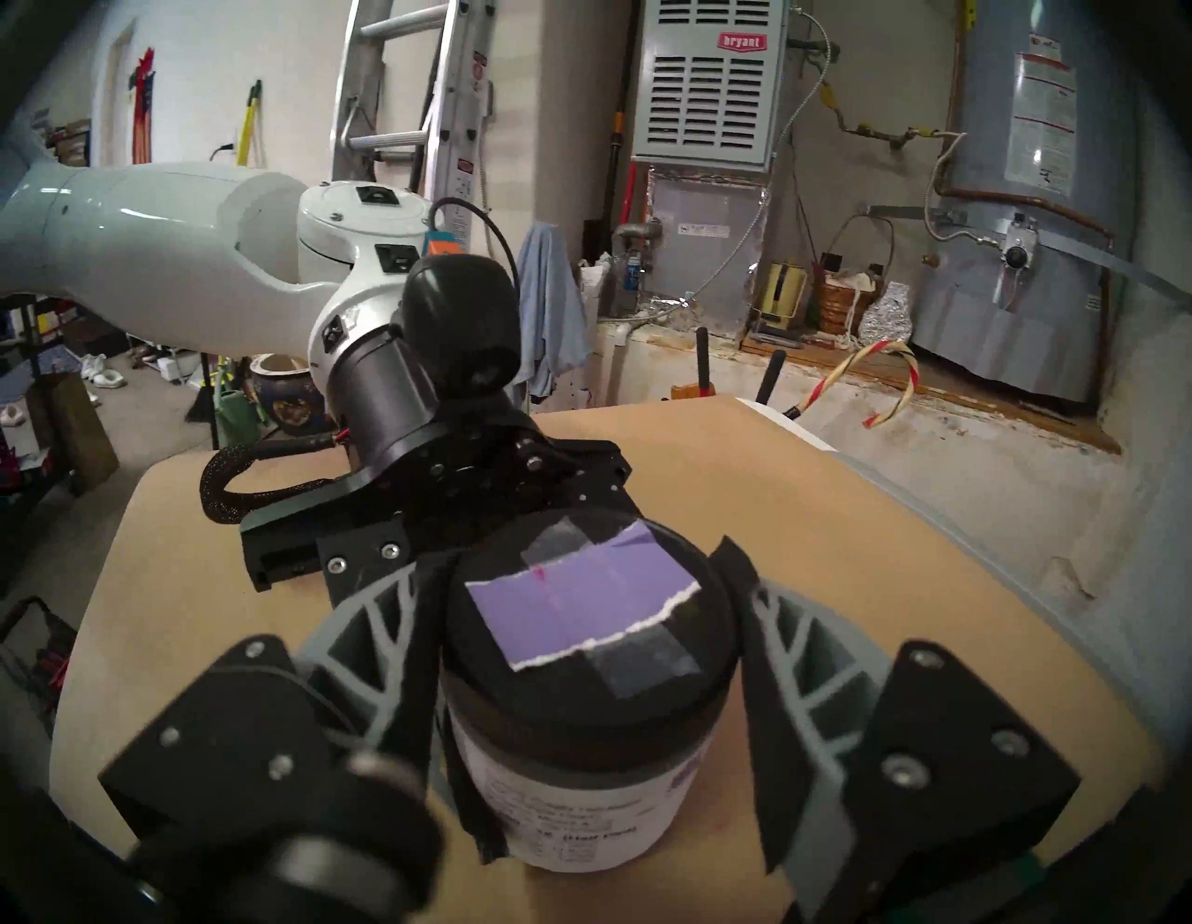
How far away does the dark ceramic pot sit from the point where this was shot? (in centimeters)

162.3

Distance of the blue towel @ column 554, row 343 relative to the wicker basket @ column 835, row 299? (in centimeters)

88.5

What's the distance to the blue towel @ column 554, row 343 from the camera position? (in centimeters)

111.9

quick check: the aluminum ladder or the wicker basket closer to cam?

aluminum ladder

